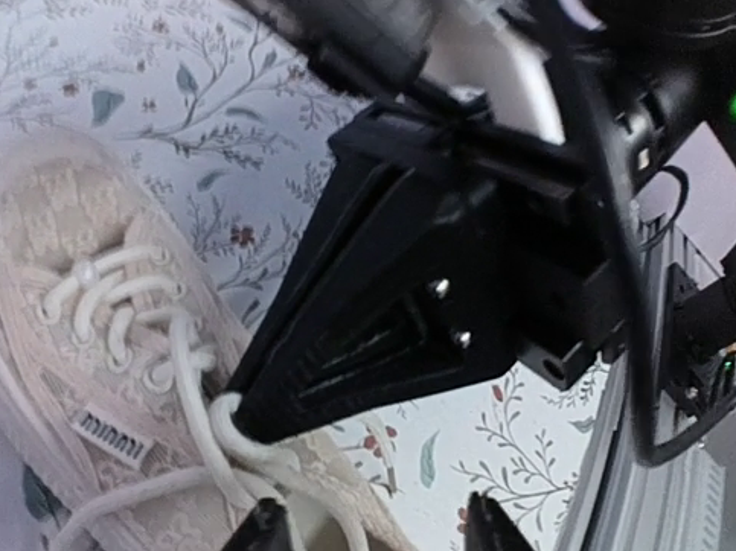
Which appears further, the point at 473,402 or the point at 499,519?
the point at 473,402

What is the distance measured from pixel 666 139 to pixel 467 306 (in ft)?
0.300

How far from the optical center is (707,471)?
354 millimetres

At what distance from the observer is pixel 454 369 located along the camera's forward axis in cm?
14.4

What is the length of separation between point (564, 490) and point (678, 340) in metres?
0.241

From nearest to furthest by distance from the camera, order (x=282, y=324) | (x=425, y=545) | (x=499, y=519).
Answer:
(x=499, y=519), (x=282, y=324), (x=425, y=545)

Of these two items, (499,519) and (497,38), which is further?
(497,38)

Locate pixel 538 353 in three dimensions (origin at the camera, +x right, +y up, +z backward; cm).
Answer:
(4.7, -2.2, -13.8)

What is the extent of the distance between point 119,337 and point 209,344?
0.095 feet

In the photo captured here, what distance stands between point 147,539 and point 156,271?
0.089m

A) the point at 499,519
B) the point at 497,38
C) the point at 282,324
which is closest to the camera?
the point at 499,519

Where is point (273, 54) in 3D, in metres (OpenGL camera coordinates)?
(-0.071, 0.166, -0.361)

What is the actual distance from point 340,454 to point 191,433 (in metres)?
0.049

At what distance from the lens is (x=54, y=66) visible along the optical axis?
0.254 meters

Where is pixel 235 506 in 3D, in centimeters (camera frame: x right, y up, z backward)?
(-3.7, -6.4, -13.2)

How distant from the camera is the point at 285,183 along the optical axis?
0.297 metres

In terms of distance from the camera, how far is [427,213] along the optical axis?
116mm

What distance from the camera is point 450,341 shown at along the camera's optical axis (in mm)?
142

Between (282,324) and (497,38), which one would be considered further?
(282,324)

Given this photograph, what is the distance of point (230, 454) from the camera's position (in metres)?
0.132

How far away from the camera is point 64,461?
0.125 metres

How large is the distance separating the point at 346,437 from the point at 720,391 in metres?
0.398

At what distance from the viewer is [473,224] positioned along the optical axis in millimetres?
117
